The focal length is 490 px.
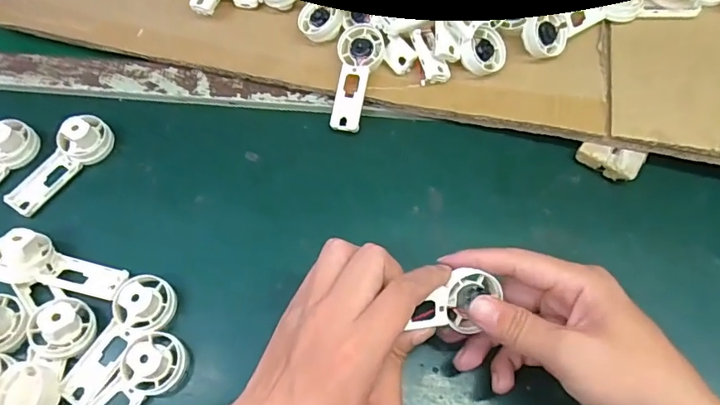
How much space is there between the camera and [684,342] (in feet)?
1.193

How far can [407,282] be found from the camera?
27.4 cm

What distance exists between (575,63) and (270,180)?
286 millimetres

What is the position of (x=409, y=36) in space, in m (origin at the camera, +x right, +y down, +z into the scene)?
(0.043, -0.146, 0.433)

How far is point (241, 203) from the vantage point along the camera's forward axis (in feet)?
1.307

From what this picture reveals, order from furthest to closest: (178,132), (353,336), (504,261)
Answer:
(178,132) → (504,261) → (353,336)

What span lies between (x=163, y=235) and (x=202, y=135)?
95 mm

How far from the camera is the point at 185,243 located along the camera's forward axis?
0.380 m

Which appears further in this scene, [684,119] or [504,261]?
[684,119]

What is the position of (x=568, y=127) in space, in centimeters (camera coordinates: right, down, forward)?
(16.9, -6.0, 39.9)

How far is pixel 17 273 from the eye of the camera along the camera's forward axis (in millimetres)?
346

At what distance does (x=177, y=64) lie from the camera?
0.455m

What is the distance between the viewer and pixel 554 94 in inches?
16.49

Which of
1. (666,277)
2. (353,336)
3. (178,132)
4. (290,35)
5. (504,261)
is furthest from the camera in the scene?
(290,35)

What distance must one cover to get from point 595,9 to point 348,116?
0.813 ft

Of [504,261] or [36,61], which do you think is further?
[36,61]

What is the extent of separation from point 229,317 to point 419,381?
0.145 m

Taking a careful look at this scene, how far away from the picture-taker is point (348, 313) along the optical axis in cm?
26.6

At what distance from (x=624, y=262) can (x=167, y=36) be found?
44.9cm

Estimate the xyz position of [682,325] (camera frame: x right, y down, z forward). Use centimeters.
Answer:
(24.1, 9.2, 36.8)

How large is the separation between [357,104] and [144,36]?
0.222 meters

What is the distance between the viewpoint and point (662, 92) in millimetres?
413

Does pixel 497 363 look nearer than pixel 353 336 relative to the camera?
No
